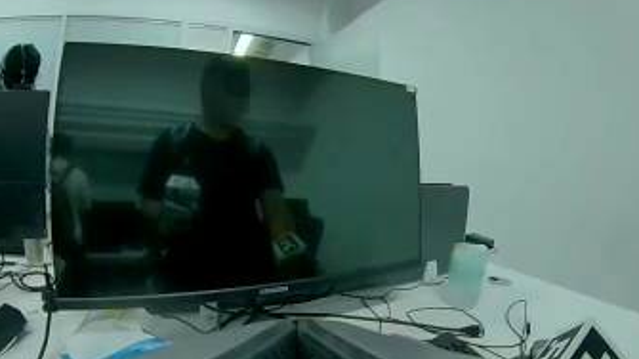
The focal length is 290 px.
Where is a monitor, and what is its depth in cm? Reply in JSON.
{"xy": [208, 178], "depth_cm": 39.8}
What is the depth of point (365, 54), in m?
2.70
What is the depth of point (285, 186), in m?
0.44
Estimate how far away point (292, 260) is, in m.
0.45
